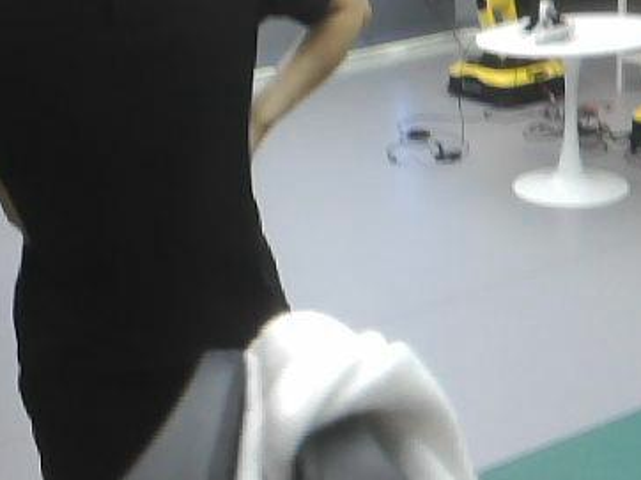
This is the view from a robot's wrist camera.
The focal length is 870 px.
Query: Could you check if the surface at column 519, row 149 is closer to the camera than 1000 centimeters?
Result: Yes.
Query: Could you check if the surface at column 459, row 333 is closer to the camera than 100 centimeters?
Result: No.
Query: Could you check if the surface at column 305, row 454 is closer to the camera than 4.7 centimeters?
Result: No.
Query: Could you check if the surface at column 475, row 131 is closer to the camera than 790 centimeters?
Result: Yes.
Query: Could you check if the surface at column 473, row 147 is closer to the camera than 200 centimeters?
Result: No.
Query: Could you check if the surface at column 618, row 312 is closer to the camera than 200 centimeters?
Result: No.
